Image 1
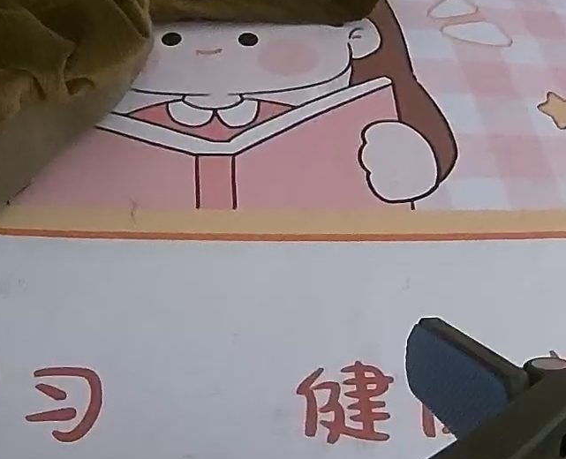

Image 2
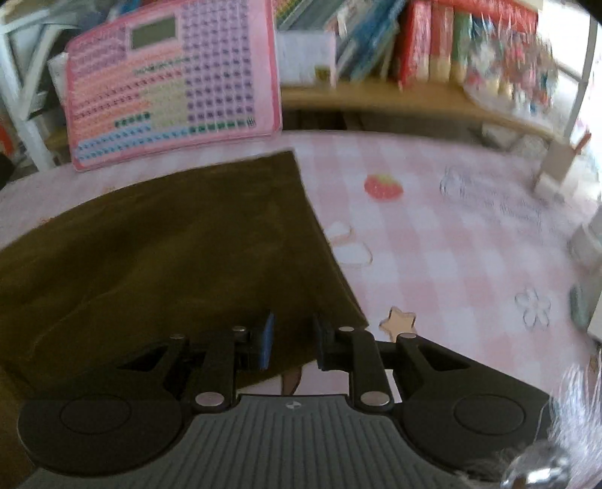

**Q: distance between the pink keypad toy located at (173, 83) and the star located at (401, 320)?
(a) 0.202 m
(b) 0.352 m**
b

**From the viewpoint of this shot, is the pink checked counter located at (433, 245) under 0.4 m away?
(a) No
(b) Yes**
b

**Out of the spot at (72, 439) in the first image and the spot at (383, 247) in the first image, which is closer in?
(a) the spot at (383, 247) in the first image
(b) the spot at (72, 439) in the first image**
b

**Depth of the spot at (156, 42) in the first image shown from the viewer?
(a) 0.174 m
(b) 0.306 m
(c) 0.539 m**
b

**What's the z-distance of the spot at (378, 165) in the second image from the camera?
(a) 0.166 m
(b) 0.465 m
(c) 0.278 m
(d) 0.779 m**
c

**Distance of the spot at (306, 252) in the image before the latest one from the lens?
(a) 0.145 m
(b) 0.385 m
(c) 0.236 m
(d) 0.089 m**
c

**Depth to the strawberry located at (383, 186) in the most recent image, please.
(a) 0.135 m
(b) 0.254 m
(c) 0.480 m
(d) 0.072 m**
b

